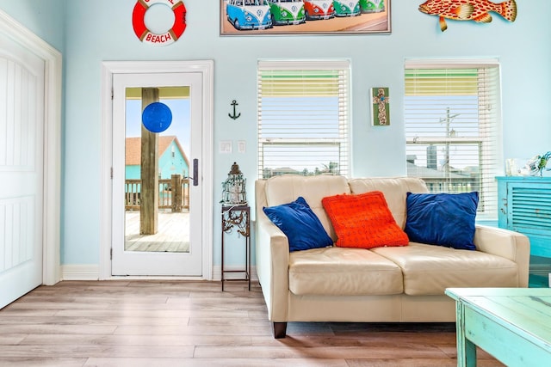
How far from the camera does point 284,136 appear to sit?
124 inches

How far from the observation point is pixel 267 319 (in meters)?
2.18

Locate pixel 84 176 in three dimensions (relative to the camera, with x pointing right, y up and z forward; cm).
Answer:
(-177, 6, 304)

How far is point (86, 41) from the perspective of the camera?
3047mm

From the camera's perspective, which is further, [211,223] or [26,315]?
[211,223]

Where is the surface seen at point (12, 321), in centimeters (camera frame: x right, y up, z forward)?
(-171, -90, 212)

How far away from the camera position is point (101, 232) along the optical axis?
3.03 metres

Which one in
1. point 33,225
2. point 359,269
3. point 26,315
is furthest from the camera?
point 33,225

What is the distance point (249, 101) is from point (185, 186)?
3.24 feet

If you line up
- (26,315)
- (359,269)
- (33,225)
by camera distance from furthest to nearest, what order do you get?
(33,225) → (26,315) → (359,269)

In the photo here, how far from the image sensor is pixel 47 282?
9.41ft

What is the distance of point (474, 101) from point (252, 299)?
276 centimetres

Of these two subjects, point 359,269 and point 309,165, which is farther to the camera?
point 309,165

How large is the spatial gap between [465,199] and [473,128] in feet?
3.67

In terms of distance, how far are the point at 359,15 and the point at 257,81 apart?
44.3 inches

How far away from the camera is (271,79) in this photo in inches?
123

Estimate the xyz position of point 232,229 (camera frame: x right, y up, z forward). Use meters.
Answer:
(-0.39, -0.43, 3.03)

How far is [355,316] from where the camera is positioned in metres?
1.91

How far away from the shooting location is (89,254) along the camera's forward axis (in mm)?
3035

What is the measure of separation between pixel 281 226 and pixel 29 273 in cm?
217

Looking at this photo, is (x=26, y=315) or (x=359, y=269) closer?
(x=359, y=269)

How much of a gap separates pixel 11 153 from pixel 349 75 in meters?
2.88

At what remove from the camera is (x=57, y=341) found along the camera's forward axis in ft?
6.11
